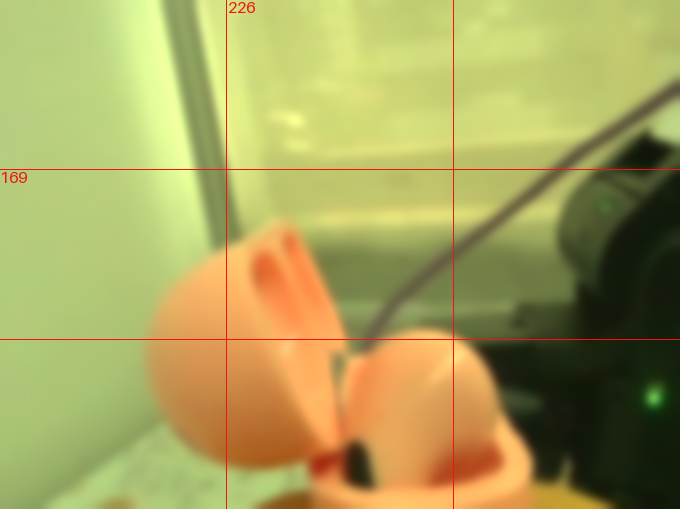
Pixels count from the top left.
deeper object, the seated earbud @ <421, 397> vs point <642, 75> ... point <642, 75>
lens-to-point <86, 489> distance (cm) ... 79.2
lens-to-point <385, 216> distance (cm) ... 93.6
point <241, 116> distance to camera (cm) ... 98.0
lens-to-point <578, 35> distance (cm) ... 76.6
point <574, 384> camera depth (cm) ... 31.6
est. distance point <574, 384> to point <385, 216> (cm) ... 62.9
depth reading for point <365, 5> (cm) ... 86.5
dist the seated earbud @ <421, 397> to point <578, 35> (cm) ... 76.3
